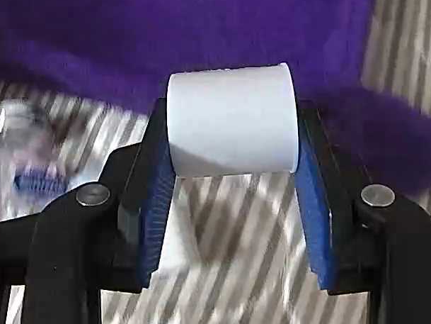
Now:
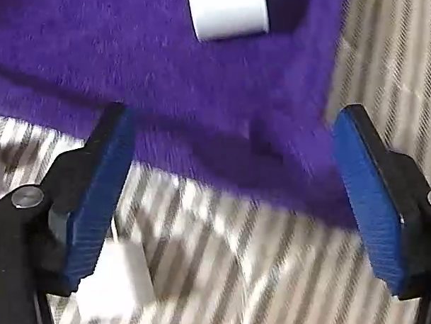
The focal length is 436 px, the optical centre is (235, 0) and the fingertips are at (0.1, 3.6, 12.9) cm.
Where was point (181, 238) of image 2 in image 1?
[227, 202]
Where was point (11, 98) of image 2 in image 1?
[59, 71]
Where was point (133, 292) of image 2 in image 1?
[179, 252]
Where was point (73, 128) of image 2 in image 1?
[122, 99]
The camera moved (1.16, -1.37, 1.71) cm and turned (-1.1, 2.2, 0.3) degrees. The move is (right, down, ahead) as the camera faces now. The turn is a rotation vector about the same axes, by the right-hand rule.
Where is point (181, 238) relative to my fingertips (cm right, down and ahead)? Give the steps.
In image 1: (227, 202)
Lens distortion: too large to triangulate
Estimated depth ~ 15.8 cm
Right of the camera ~ -2.2 cm
Down from the camera ~ 9.7 cm
Offset = (right, down, depth) - fingertips = (-2.2, 9.7, 15.8) - (0.1, 3.6, 12.9) = (-2.3, 6.1, 2.9) cm
Between the fingers? no
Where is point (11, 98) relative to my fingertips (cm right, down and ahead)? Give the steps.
In image 1: (59, 71)
Lens distortion: too large to triangulate
Estimated depth ~ 15.6 cm
Right of the camera ~ -9.0 cm
Down from the camera ~ 3.9 cm
Offset = (right, down, depth) - fingertips = (-9.0, 3.9, 15.6) - (0.1, 3.6, 12.9) = (-9.1, 0.3, 2.7) cm
Between the fingers? no
